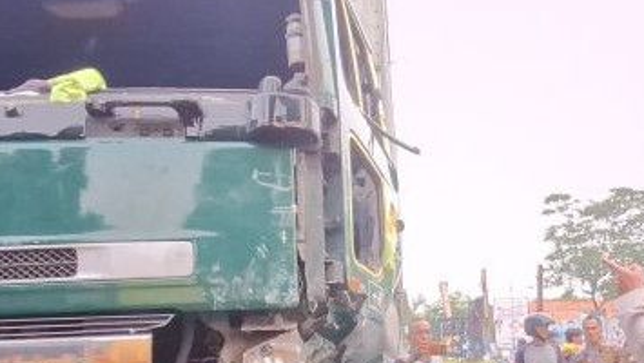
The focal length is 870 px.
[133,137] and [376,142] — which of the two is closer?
[133,137]

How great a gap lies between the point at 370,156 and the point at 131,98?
1452 mm

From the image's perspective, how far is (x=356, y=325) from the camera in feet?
10.6

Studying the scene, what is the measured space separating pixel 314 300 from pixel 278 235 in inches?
9.8

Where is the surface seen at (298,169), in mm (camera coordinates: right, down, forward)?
(-69, -34, 2759)

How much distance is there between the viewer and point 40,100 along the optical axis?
8.93 ft

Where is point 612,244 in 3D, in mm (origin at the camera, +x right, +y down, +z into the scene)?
(13698, 2916, 40009)

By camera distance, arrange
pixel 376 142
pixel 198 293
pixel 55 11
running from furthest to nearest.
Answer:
pixel 376 142
pixel 55 11
pixel 198 293

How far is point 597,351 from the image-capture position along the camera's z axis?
826cm

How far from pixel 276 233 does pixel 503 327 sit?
4747cm

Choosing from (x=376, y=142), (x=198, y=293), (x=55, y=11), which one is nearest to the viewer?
(x=198, y=293)

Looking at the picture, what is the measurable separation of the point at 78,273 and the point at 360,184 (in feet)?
4.66

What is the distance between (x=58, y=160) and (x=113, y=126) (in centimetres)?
18

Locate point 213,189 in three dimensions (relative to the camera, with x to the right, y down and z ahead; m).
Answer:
(-0.31, 0.03, 2.62)

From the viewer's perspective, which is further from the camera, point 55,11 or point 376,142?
point 376,142

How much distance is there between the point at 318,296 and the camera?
2727mm

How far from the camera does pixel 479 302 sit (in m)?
38.6

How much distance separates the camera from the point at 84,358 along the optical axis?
8.02ft

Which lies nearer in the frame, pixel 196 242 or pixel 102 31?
pixel 196 242

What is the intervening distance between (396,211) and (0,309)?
275 cm

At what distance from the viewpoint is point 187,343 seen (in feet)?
8.72

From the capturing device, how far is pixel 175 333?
270 centimetres

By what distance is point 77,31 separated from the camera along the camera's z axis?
3635mm
